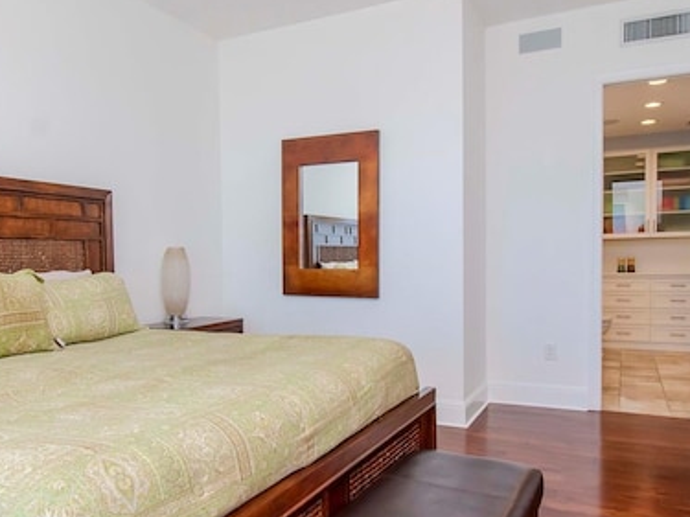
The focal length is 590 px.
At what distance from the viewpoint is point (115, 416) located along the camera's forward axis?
4.70ft

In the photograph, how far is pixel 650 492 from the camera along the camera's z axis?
3.00 meters

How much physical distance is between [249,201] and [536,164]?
7.37ft

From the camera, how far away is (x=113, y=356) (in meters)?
2.39

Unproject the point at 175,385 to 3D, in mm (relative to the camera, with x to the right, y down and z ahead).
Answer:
(-533, 396, 1806)

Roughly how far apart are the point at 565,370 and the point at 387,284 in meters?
1.49

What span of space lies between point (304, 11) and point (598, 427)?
3534 mm

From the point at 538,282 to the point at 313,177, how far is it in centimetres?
188

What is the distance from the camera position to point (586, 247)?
4429 millimetres

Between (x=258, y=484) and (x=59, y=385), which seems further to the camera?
(x=59, y=385)

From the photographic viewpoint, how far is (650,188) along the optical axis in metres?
7.61

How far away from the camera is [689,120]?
273 inches

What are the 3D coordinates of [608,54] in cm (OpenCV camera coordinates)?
(187, -147, 438)

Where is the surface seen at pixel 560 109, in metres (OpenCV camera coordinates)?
(1.58, -1.11, 4.51)

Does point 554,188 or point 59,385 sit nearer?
point 59,385

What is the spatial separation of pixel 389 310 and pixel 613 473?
171cm

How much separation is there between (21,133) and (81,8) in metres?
0.95

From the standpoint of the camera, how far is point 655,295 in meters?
7.48

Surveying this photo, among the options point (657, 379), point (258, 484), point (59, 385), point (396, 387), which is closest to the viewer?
point (258, 484)

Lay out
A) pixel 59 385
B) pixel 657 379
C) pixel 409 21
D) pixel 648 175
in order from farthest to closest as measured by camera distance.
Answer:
pixel 648 175, pixel 657 379, pixel 409 21, pixel 59 385

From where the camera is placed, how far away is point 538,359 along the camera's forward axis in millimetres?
4612

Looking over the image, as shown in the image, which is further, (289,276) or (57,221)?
(289,276)

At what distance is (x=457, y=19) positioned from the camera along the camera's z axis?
400 cm
